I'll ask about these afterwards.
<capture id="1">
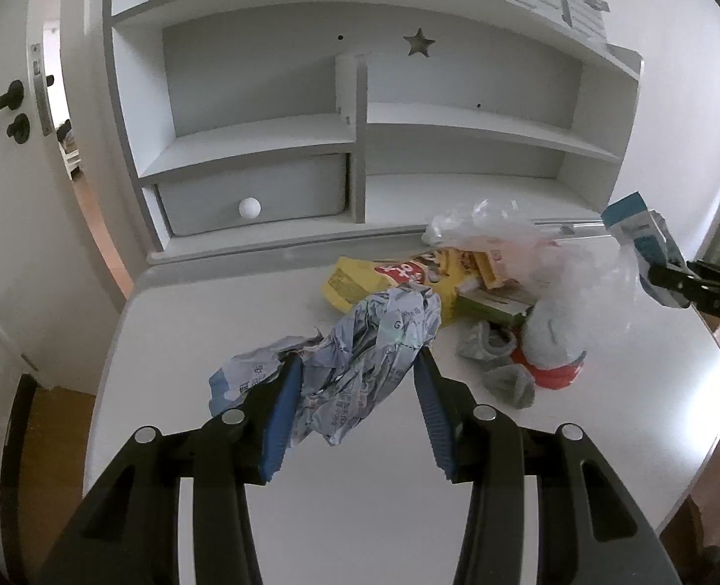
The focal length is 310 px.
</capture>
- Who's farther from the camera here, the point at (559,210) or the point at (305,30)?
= point at (559,210)
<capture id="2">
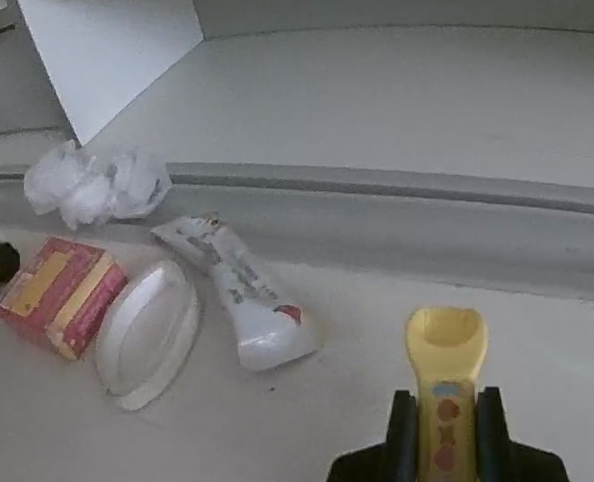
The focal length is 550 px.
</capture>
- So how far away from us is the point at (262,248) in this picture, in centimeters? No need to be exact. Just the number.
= 19
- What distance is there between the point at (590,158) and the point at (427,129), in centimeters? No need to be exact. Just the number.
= 7
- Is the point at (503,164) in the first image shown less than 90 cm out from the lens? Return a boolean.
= True
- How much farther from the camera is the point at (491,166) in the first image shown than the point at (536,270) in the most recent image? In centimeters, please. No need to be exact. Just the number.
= 23
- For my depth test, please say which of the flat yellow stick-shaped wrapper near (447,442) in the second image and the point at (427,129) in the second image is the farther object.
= point at (427,129) in the second image
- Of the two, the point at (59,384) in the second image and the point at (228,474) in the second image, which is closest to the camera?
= point at (228,474) in the second image
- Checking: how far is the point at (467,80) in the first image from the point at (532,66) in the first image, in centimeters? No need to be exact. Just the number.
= 12
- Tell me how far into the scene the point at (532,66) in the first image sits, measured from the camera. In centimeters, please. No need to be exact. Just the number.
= 28
